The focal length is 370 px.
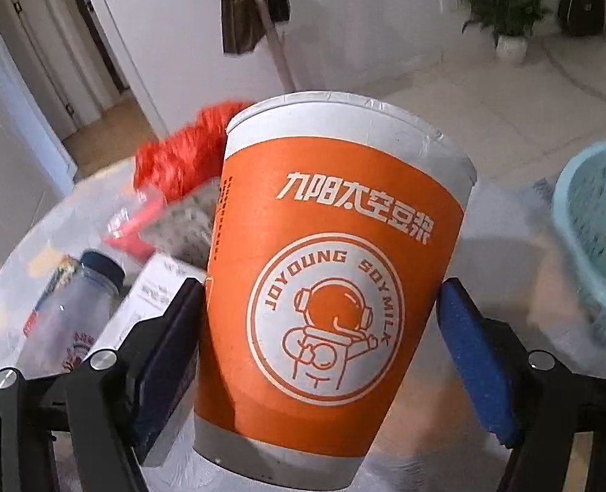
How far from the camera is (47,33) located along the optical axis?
2.162m

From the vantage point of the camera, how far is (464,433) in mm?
156

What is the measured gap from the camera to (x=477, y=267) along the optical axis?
204 millimetres

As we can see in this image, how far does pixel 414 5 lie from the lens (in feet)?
5.055

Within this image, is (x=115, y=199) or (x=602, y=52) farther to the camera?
(x=602, y=52)

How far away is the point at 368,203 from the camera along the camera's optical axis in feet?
0.313

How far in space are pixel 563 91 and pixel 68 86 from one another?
358.3cm

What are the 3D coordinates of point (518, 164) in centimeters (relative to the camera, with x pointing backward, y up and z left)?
(-121.8, 28.8, -81.4)

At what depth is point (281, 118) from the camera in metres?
0.103

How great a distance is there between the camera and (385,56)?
1.735 meters

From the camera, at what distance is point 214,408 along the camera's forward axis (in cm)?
9.7

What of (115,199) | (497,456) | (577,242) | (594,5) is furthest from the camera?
(594,5)

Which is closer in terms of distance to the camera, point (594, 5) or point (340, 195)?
point (340, 195)

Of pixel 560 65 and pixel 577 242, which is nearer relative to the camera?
pixel 577 242

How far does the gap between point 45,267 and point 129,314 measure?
208 mm

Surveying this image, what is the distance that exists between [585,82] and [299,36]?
59.58 inches

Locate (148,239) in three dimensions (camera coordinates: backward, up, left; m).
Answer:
(-0.210, 0.002, 0.092)

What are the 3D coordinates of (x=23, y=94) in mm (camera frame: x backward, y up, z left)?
(-1696, 853, 1774)

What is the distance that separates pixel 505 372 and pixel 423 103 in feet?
5.778

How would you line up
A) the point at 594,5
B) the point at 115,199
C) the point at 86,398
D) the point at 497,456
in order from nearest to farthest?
the point at 86,398
the point at 497,456
the point at 115,199
the point at 594,5

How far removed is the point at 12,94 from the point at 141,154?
2148 millimetres

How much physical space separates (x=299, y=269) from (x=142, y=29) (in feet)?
5.829

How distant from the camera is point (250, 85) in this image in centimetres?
169.5
